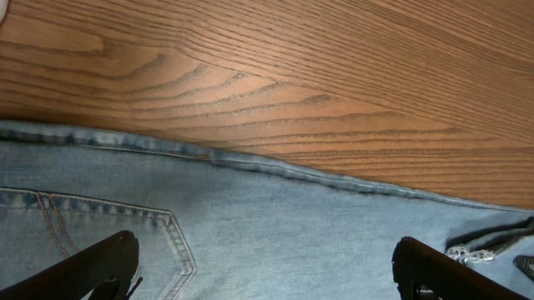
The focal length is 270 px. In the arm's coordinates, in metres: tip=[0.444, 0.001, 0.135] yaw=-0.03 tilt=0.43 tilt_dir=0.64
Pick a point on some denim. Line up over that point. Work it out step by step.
Denim: at (256, 227)
Where the gripper would land: (209, 160)
Offset right in the picture ~ 0.042 m
Offset up in the picture ~ -0.069 m
Picture right, in the arm's axes = (cos(yaw), sin(yaw)) = (cos(-0.03), sin(-0.03)) = (1.000, -0.030)
Picture up, in the arm's axes = (-sin(yaw), cos(yaw)) = (0.030, 1.000)
Move = offset right * picture right + offset up * picture up = 0.042 * (1.000, -0.030) + (-0.069) * (0.030, 1.000) = (0.040, -0.070) m
Goal = tip + move = (0.444, 0.001) + (0.040, -0.070) = (0.484, -0.069) m
Length of the move = sqrt(0.040**2 + (-0.070)**2) = 0.081 m
Lined up already (within 0.02 m)? 0.081 >= 0.02, so no
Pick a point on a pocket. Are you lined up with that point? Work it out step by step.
Pocket: at (52, 223)
Where the gripper would land: (209, 160)
Offset right in the picture ~ -0.116 m
Offset up in the picture ~ -0.040 m
Picture right, in the arm's axes = (cos(yaw), sin(yaw)) = (cos(-0.03), sin(-0.03)) = (1.000, -0.030)
Picture up, in the arm's axes = (-sin(yaw), cos(yaw)) = (0.030, 1.000)
Move = offset right * picture right + offset up * picture up = -0.116 * (1.000, -0.030) + (-0.040) * (0.030, 1.000) = (-0.117, -0.037) m
Goal = tip + move = (0.444, 0.001) + (-0.117, -0.037) = (0.327, -0.036) m
Length of the move = sqrt((-0.117)**2 + (-0.037)**2) = 0.123 m
Lined up (within 0.02 m)? 0.123 >= 0.02, so no
